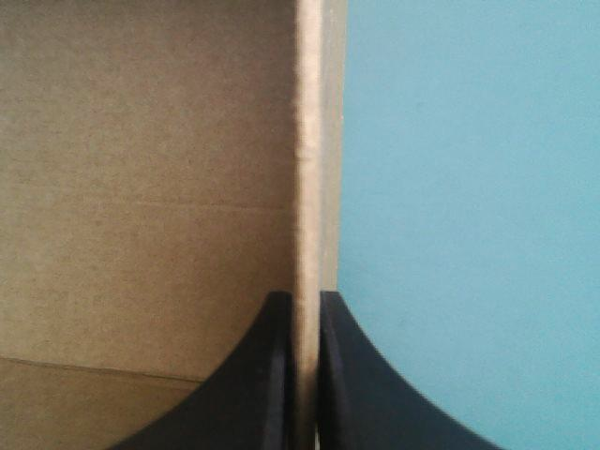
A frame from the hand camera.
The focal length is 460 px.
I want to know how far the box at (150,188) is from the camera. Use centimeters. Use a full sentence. The box at (150,188) lies at roughly 19.1cm from the camera.
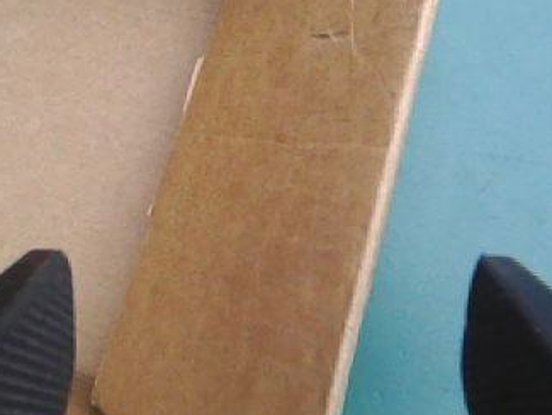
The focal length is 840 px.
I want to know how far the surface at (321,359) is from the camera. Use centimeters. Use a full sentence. The surface at (321,359) lies at roughly 19.5cm from the camera.
